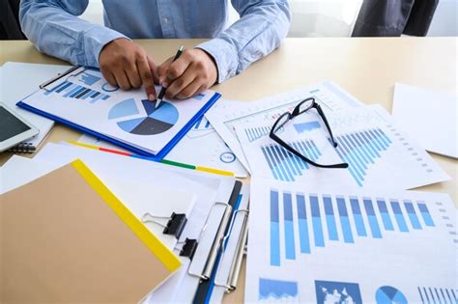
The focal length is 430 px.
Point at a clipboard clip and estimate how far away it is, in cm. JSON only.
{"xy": [238, 252], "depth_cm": 48.3}
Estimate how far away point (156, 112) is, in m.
0.66
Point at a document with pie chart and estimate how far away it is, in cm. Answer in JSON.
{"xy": [118, 112], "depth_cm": 66.0}
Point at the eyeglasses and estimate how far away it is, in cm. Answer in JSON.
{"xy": [297, 113], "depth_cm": 66.1}
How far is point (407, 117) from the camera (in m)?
0.67
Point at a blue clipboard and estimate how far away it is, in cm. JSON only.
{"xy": [127, 145], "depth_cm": 60.4}
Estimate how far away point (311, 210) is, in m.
0.52
